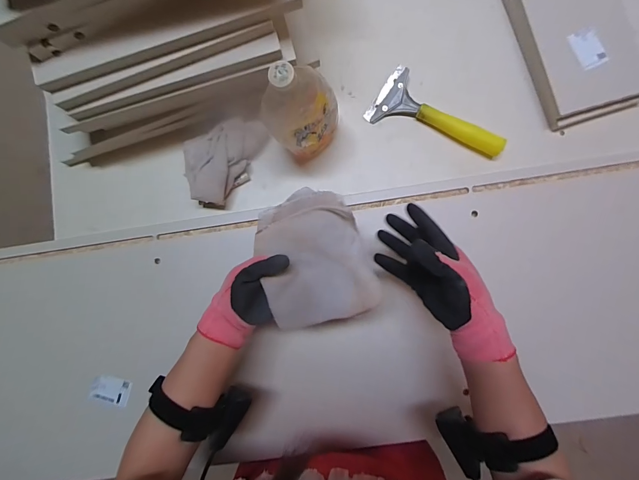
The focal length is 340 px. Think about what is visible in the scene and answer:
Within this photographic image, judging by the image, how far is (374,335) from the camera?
534mm

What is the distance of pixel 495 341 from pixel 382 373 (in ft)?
0.735

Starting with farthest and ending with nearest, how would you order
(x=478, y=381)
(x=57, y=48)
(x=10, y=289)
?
(x=10, y=289) > (x=57, y=48) > (x=478, y=381)

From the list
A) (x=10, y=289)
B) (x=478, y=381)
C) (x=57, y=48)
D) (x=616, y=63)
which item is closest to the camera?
(x=478, y=381)

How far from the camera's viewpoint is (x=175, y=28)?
45.2 cm

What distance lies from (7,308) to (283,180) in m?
0.544

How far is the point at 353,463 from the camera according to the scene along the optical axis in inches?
19.73

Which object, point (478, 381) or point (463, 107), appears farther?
point (463, 107)

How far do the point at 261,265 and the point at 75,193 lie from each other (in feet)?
1.415

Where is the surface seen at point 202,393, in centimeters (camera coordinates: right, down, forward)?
(-13.4, 17.6, 38.5)

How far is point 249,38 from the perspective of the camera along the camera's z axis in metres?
0.441

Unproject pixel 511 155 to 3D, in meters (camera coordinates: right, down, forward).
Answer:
(0.300, -0.132, 0.524)

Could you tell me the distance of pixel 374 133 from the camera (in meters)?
0.552

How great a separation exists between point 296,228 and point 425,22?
0.441 metres

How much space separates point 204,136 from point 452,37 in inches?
17.46

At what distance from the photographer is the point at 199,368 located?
389 millimetres

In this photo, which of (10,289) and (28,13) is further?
(10,289)

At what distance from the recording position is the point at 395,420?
0.516 m

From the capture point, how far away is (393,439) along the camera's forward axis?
0.513 meters

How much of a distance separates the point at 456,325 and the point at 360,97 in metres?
0.389

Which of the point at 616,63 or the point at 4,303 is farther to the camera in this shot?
the point at 4,303

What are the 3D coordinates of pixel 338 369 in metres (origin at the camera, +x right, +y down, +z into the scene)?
(0.030, 0.207, 0.536)

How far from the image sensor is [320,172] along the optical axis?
0.552 meters
